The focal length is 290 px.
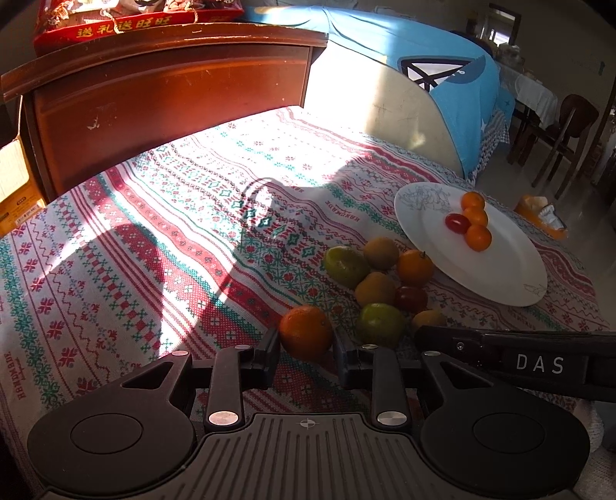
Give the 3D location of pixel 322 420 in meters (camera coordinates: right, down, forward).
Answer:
(0.003, 0.037, 0.062)

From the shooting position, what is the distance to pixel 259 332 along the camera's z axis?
17.7 cm

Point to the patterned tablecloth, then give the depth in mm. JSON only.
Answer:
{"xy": [154, 239], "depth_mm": 212}

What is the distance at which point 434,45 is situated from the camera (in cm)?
30.3

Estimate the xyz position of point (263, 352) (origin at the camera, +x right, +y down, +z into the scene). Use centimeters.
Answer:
(-1.8, 3.4, 10.8)

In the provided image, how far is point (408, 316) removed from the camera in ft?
0.651

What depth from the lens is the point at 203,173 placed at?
10.98 inches

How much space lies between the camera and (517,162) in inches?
72.15

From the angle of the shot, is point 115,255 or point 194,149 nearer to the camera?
point 115,255

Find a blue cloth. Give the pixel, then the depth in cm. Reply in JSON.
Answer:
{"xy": [443, 65], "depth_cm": 31.3}

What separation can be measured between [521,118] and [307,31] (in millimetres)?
3110

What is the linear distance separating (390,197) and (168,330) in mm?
268

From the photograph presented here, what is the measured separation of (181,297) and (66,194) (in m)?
0.195

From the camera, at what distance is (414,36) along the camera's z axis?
311 mm

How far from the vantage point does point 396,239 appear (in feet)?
0.869

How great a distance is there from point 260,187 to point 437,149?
29.5 cm

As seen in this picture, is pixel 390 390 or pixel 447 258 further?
pixel 447 258

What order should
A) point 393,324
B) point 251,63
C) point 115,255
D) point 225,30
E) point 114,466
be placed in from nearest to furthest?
point 114,466 → point 393,324 → point 115,255 → point 225,30 → point 251,63

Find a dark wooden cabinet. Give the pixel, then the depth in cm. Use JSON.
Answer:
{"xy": [166, 89], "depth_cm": 26.0}

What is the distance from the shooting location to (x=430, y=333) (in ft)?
0.510

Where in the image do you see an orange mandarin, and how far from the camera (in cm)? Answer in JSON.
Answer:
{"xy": [306, 337], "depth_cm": 13.2}
